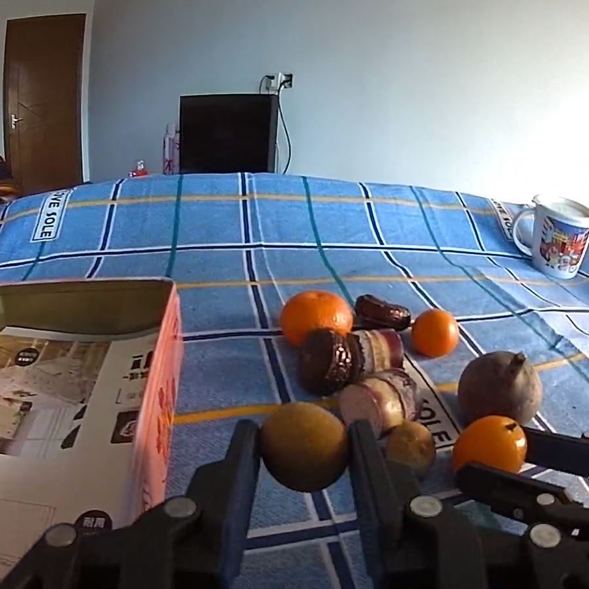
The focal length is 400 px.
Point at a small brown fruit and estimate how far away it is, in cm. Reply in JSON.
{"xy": [301, 436], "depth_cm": 10.6}
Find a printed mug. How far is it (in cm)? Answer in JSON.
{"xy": [558, 245], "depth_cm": 43.8}
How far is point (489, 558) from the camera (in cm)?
6.4
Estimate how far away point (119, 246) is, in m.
0.377
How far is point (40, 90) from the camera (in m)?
2.820
